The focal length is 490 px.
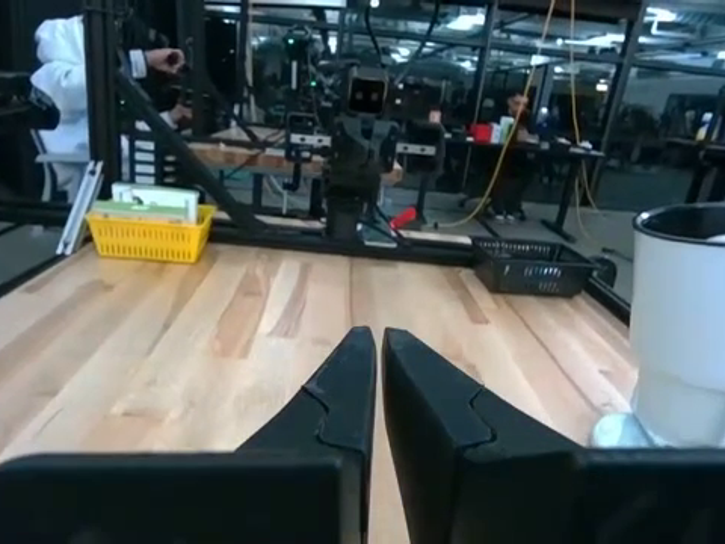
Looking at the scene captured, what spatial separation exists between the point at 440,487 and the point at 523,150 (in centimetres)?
458.0

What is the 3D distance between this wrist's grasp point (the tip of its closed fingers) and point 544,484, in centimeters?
6.7

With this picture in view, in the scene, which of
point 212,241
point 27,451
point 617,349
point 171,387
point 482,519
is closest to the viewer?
point 482,519

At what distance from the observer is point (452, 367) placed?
86 mm

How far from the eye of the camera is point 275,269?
2.187 feet

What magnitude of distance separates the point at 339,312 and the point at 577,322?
299 millimetres

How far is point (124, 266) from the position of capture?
614 mm

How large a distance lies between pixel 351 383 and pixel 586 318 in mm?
628

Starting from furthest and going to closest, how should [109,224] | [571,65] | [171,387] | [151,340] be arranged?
1. [571,65]
2. [109,224]
3. [151,340]
4. [171,387]

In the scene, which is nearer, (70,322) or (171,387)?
(171,387)

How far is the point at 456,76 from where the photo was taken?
4200mm

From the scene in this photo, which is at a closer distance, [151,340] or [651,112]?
[151,340]

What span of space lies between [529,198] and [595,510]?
486.6cm

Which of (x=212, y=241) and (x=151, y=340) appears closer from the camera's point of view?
(x=151, y=340)

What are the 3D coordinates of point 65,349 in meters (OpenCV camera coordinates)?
(-0.262, 0.069, 0.421)

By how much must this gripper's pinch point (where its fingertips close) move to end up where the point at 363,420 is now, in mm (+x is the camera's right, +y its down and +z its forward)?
(-6, 2, -43)

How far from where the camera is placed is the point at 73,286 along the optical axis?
54.4 cm

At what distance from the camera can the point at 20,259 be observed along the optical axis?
59.5 cm

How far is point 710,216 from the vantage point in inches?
14.08

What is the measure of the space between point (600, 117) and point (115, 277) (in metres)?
4.80

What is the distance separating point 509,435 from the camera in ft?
0.21

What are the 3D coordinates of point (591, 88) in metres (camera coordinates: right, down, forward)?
(2.020, -1.624, 4.406)

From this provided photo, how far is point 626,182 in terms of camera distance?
460.5cm

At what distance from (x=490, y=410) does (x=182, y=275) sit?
0.59 meters

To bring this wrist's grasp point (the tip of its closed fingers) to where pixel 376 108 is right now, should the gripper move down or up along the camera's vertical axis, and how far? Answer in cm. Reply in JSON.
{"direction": "up", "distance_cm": 21.1}

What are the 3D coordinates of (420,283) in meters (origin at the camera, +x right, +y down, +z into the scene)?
(0.079, 0.015, 0.682)

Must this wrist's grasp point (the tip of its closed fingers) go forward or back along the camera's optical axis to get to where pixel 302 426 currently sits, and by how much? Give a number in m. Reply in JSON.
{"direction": "back", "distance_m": 0.046}
